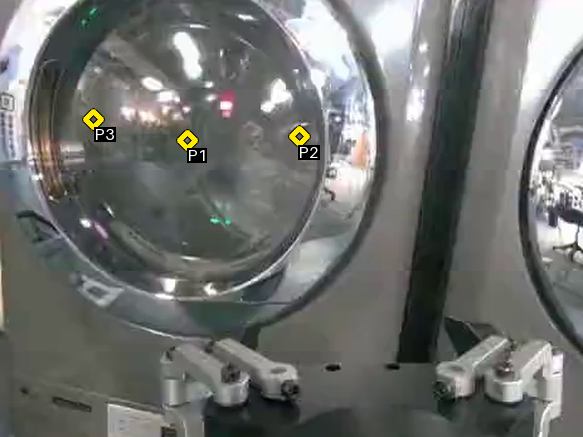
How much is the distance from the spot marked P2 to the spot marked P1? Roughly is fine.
17 centimetres

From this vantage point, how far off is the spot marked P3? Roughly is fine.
69 centimetres

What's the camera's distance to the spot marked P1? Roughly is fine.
66 centimetres

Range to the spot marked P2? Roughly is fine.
61 centimetres

